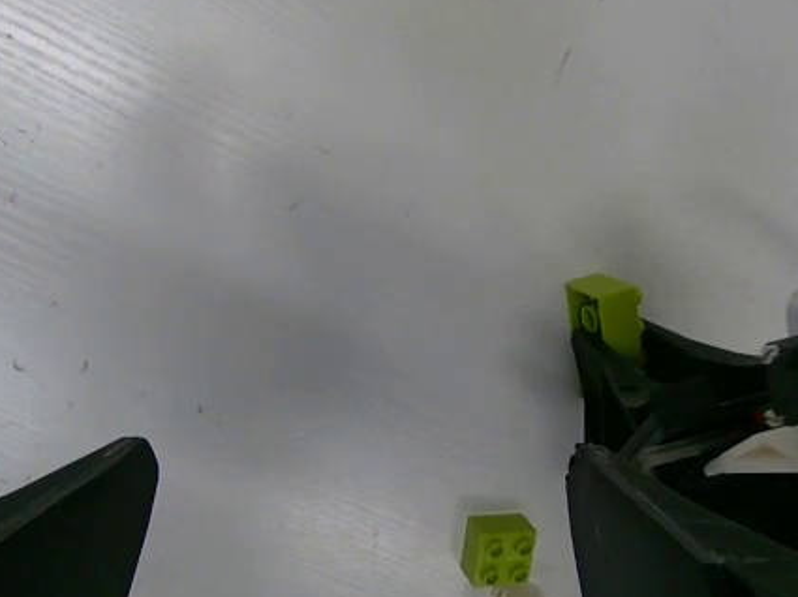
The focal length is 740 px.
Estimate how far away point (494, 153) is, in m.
0.327
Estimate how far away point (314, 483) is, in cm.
35.5
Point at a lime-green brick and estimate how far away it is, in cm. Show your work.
Location: (498, 545)
Edges: (464, 549), (534, 549)
Apparent size = 534 − 464 = 70 px
Physical size ≈ 3.5 cm
Depth = focal length × physical size ÷ apparent size = 740 × 3.5 ÷ 70 = 37.0 cm
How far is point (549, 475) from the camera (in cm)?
39.0
